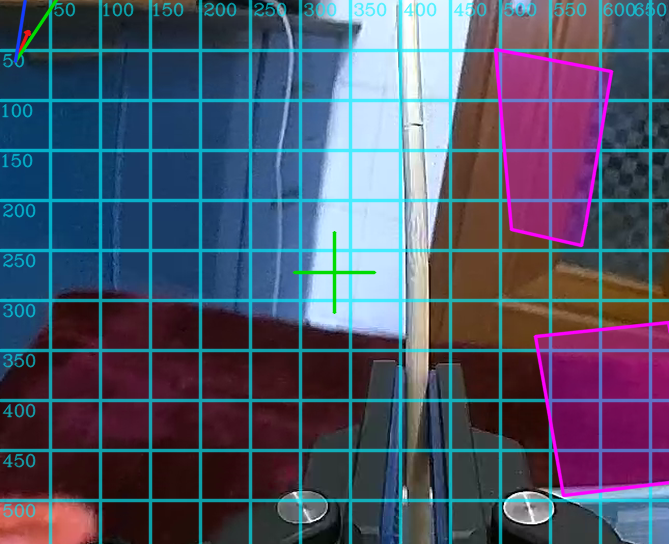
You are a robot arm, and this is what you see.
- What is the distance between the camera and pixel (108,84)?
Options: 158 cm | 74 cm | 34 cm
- 74 cm
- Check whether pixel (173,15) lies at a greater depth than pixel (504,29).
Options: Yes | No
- No
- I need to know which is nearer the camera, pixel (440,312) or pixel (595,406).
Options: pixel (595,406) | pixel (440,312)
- pixel (595,406)
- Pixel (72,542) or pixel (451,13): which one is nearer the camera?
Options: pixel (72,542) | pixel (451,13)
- pixel (72,542)
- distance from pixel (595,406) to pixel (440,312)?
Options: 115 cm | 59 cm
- 115 cm
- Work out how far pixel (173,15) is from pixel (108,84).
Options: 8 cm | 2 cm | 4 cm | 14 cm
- 14 cm
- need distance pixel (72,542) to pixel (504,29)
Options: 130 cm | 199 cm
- 130 cm
